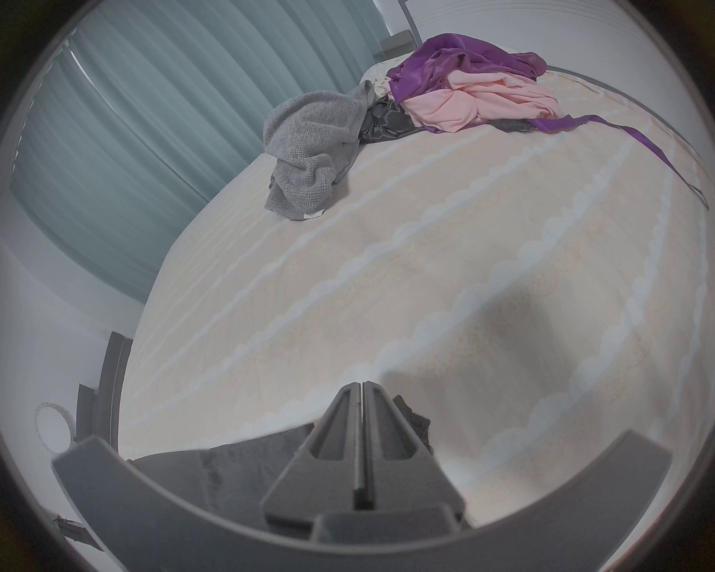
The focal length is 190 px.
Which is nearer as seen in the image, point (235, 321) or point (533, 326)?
point (533, 326)

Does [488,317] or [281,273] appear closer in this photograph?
[488,317]

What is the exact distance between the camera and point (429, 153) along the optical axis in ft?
0.645

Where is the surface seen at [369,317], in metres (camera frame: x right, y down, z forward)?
(0.009, 0.021, 0.131)

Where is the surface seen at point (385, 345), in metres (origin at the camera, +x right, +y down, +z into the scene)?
(0.018, 0.036, 0.117)

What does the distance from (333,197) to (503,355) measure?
0.236 metres

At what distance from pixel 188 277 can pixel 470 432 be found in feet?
1.883

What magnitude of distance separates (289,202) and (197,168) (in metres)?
1.420

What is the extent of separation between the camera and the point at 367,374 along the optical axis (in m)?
0.113

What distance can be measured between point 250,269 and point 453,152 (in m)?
0.290

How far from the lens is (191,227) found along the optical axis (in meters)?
0.794

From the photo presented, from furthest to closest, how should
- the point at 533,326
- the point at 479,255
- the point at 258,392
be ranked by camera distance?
the point at 258,392 → the point at 479,255 → the point at 533,326

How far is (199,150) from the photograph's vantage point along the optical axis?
0.873 meters

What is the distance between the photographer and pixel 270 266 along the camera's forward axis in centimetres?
21.4

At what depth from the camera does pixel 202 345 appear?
0.693 feet

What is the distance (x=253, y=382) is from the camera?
0.480ft

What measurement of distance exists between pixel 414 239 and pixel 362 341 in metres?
0.087

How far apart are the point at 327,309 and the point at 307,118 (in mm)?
264

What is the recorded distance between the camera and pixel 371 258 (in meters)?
0.155

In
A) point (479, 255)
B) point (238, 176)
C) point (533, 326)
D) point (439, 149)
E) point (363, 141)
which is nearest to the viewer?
point (533, 326)

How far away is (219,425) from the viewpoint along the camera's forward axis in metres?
0.140

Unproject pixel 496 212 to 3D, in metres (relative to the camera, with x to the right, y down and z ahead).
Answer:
(0.107, -0.057, 0.124)

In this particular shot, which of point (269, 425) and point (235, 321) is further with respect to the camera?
point (235, 321)
